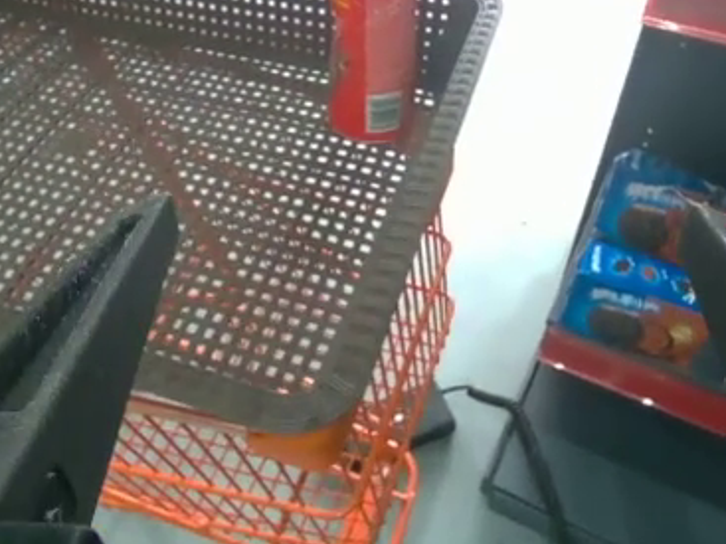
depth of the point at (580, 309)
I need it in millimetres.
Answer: 673 mm
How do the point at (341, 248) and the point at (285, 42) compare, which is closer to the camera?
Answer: the point at (341, 248)
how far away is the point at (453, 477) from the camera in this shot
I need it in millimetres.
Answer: 1099 mm
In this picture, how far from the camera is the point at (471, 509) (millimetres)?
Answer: 1064 mm
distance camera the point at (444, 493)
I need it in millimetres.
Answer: 1084 mm
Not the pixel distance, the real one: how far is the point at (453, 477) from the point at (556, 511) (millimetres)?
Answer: 186 mm
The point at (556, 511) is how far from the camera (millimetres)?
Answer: 975 mm
